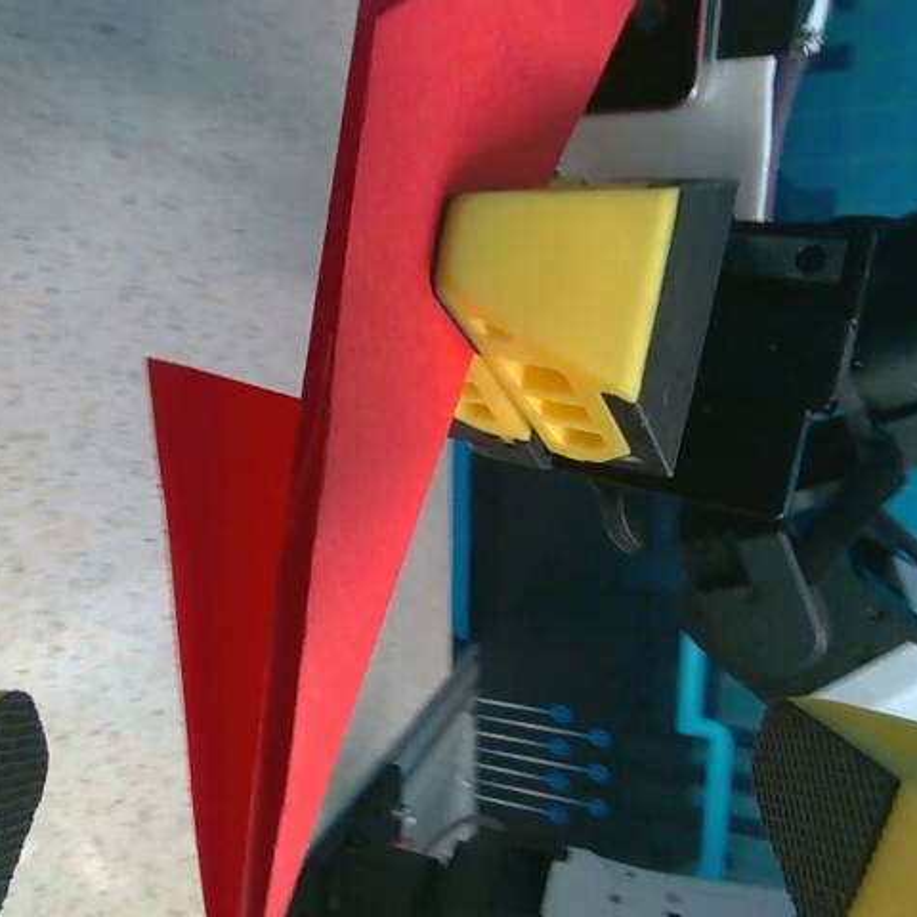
Ignoring sideways offset, the red sheet at (469,90) is ahead of the fingertips along the tool axis by 5.1 cm.
The horizontal and vertical correction to target the red sheet at (469,90) is 1.0 cm right and 7.1 cm up.
